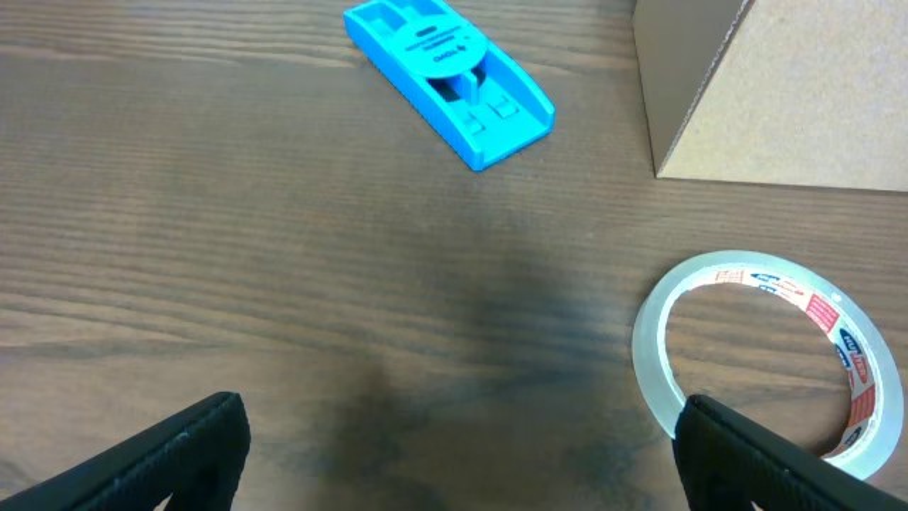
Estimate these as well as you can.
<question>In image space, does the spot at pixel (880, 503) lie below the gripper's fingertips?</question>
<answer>Yes.</answer>
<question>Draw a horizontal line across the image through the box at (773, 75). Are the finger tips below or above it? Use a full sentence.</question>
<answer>In the image, the finger tips are below the box at (773, 75).</answer>
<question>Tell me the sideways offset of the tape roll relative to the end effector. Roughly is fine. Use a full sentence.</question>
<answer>The lateral move that lines the hand up with the tape roll is 12 cm right.</answer>
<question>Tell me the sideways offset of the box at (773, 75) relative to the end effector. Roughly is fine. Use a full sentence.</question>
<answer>The lateral move that lines the hand up with the box is 12 cm right.</answer>
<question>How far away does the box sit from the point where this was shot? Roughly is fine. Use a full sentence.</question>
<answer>The distance from the camera to the box is 17 cm.</answer>
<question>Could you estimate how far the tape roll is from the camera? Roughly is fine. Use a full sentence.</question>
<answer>The camera's distance to the tape roll comes out to 20 cm.</answer>
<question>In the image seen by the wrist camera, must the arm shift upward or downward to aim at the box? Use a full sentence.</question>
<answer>Judging by the wrist camera, the tool tip reaches alignment with the box by moving up.</answer>
